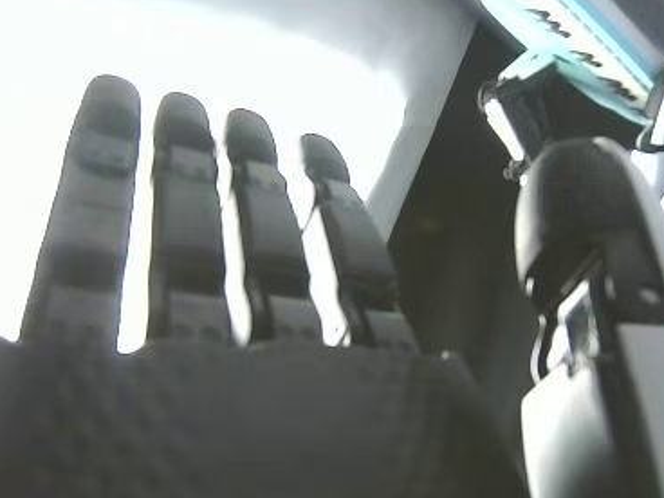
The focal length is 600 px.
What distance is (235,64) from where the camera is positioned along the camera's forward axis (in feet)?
1.80

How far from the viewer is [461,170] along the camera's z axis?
3.243 ft

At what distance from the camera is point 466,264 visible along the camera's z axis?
0.96 metres

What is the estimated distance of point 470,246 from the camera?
0.97 m

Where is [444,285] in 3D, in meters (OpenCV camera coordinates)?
(0.183, 0.060, 0.964)

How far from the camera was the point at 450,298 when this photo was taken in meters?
0.96

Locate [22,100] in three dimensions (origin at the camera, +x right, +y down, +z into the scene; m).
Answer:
(-0.208, -0.100, 0.430)

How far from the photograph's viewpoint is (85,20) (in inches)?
17.31

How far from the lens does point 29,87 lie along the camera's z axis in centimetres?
43.0

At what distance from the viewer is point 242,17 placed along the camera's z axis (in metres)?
0.54

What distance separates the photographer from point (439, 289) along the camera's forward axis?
96.4 centimetres
